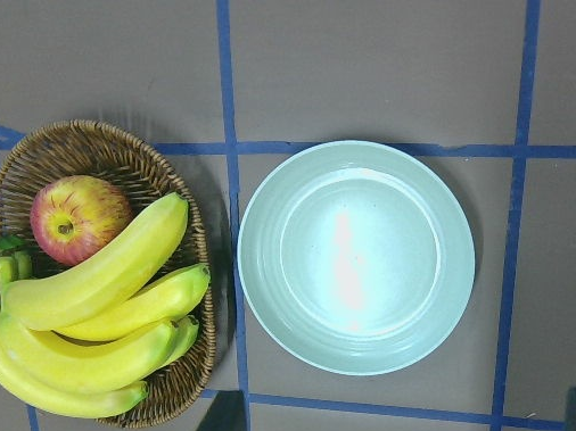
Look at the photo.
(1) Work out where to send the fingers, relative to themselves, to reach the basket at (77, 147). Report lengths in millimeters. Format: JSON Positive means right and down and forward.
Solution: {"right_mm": -263, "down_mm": -82, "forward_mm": 309}
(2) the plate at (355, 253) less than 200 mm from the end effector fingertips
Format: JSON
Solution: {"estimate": false}
